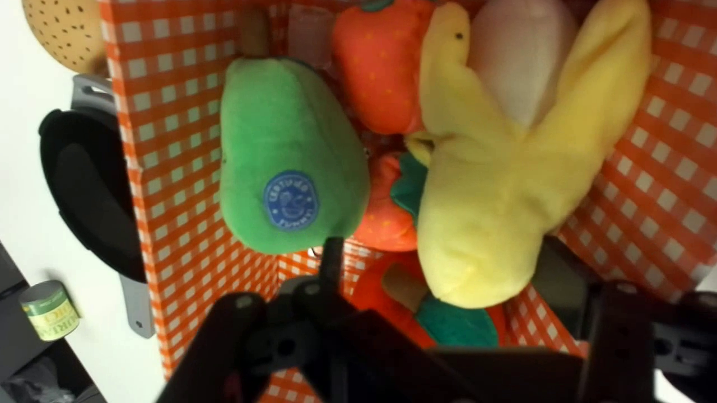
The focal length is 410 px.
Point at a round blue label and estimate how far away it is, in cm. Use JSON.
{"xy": [289, 191], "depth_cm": 15.7}
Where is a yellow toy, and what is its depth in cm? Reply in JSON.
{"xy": [511, 171], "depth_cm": 14.5}
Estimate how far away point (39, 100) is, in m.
0.37
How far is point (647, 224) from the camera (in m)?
0.14
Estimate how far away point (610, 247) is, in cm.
15.5
